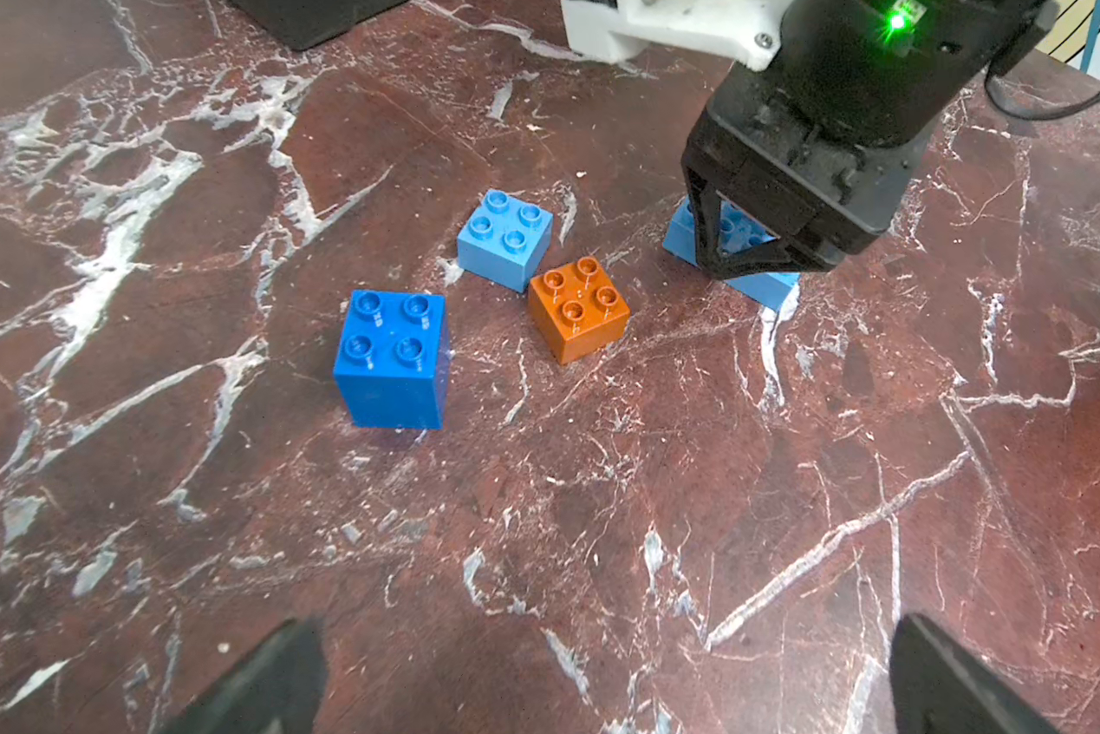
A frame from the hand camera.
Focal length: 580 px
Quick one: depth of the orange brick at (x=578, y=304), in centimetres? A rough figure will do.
24 centimetres
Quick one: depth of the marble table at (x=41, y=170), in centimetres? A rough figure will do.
26 centimetres
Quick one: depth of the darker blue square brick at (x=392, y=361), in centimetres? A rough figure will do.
19 centimetres
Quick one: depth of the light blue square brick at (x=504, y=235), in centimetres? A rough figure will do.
25 centimetres
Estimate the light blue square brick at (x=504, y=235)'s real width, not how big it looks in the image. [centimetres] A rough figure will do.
4 centimetres
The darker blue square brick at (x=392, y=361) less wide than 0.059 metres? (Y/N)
Y
